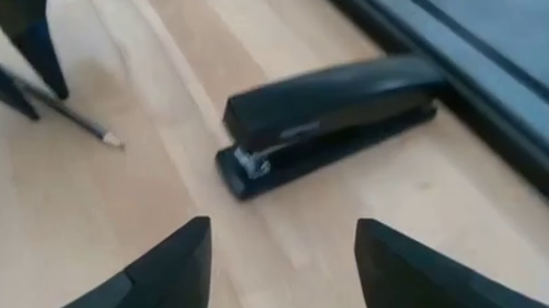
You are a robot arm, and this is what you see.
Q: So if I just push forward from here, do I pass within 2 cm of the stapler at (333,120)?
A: nope
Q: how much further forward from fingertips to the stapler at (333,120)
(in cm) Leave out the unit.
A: 13.3
